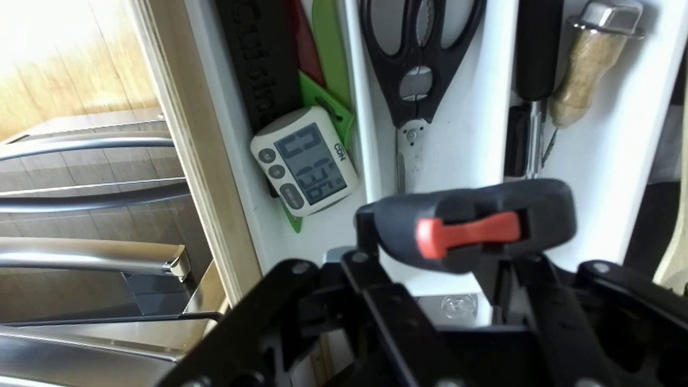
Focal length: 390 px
**Question:** Given the spot at pixel (17, 69) and the spot at pixel (331, 135), return the one farther from the camera.
**Answer:** the spot at pixel (17, 69)

**Question:** depth of the spot at pixel (609, 127)
**Answer:** approx. 11.3 inches

**Question:** what depth is the spot at pixel (49, 173) at
**Answer:** approx. 45.8 inches

**Question:** What's the z-distance of the spot at pixel (579, 242) from the camera?
**Answer:** approx. 13.0 inches

**Question:** what depth is the spot at pixel (494, 237) at
**Answer:** approx. 4.1 inches

**Question:** how far away is the spot at pixel (215, 156) from the camera in this shot
**Answer:** approx. 10.4 inches

